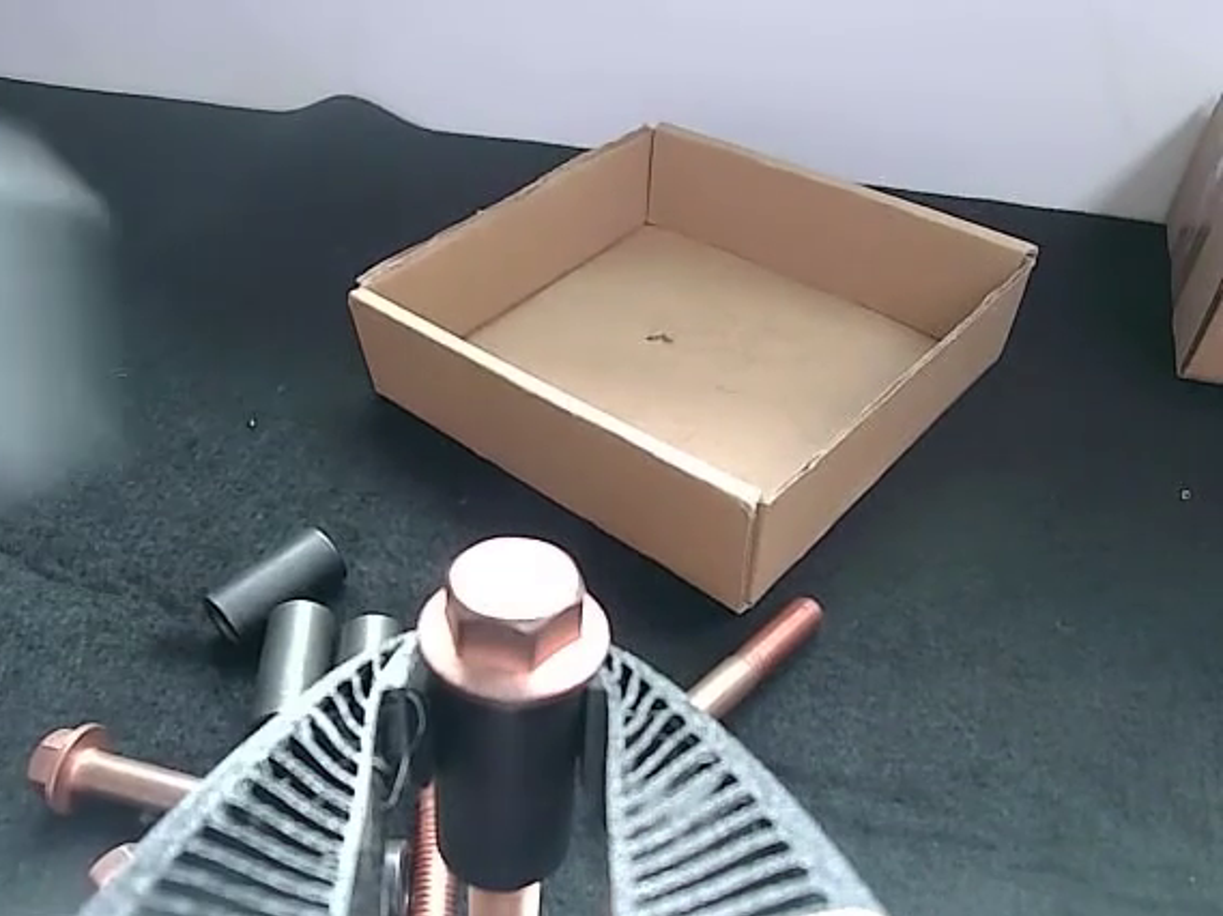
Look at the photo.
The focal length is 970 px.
Input: Between the loose bolt at 108,766 and the black table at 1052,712, how far is it? Use cm. Format: JSON
Output: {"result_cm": 22.0}
Input: Is the cardboard box's width under 7 cm? Format: JSON
Output: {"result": false}
Input: Find the distance between the black sleeve and the camera. Use cm. Format: JSON
Output: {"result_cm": 12.2}
